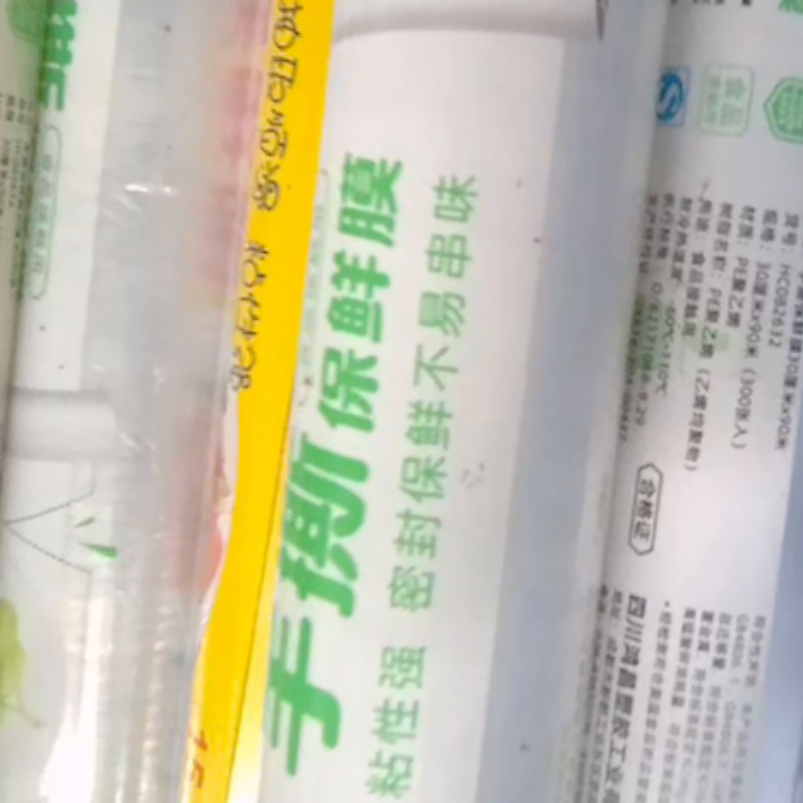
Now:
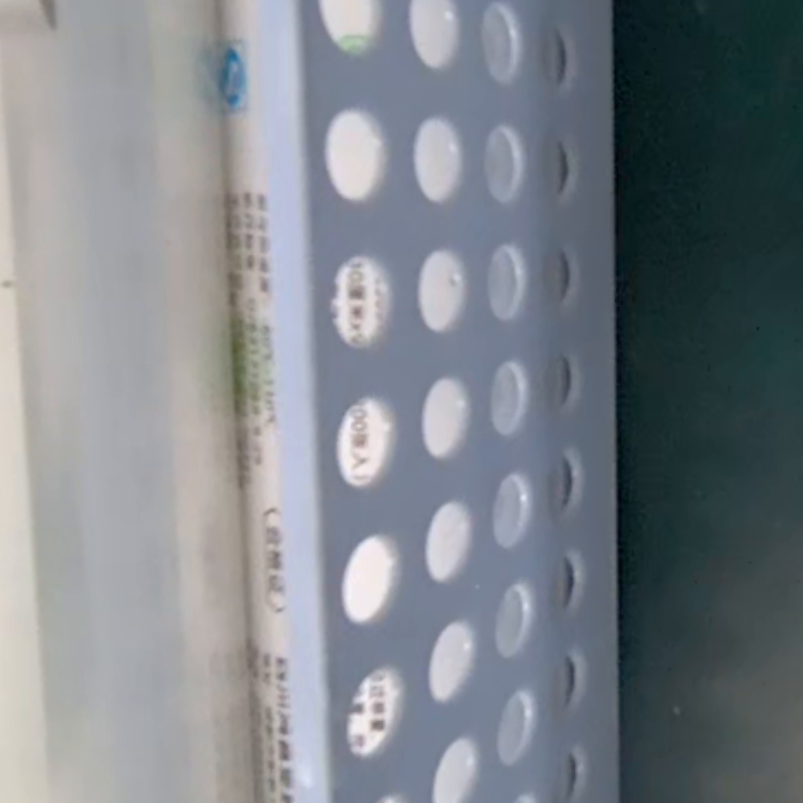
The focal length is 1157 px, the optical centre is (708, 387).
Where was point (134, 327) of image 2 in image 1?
[597, 292]
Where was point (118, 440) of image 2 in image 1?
[574, 385]
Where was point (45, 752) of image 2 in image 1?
[490, 640]
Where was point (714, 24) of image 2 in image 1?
out of view
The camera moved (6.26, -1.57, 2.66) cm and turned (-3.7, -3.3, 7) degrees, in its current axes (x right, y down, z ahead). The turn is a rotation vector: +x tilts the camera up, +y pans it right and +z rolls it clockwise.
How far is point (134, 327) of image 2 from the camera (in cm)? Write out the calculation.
Same point in image 1: (597, 292)
Lens distortion: small
Without the rotation = (597, 292) rotated by (3.7, 3.3, -7) degrees = (648, 227)
Parallax in x = 648 - 134 = 514 px
Pixels from centre = 648 - 708 = -60 px
Depth = (focal length × move right - pixels from centre × move ahead) / parallax = (1157 × 6.26 - (-60) × 2.66) / 514 = (7242.82 - (-159.6)) / 514 = 7402.42 / 514 = 14.4 cm
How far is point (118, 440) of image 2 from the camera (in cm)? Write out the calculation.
Same point in image 1: (574, 385)
Lens distortion: small
Without the rotation = (574, 385) rotated by (3.7, 3.3, -7) degrees = (637, 323)
Parallax in x = 637 - 118 = 519 px
Pixels from centre = 637 - 708 = -71 px
Depth = (focal length × move right - pixels from centre × move ahead) / parallax = (1157 × 6.26 - (-71) × 2.66) / 519 = (7242.82 - (-188.86)) / 519 = 7431.68 / 519 = 14.3 cm
